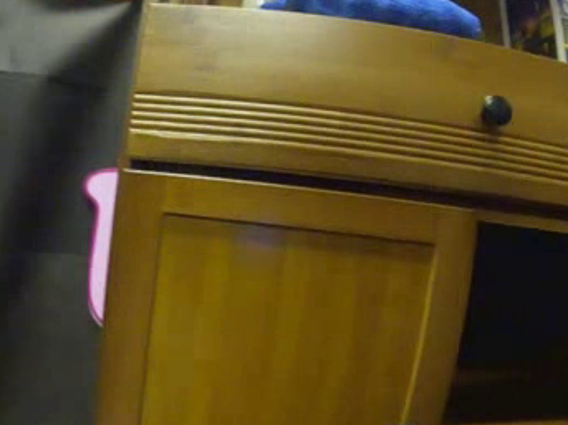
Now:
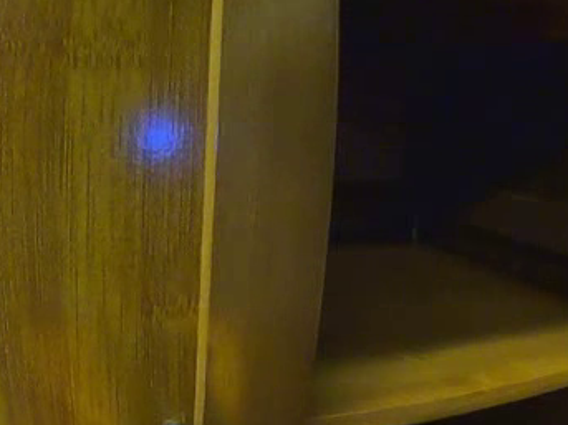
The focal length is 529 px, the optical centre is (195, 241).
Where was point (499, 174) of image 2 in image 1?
[566, 325]
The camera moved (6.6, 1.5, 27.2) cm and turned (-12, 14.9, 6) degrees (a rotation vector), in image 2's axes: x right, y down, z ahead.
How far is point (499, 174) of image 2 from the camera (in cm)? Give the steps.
In image 1: (566, 325)
Lens distortion: too large to triangulate
Depth by eye ≈ 38.2 cm
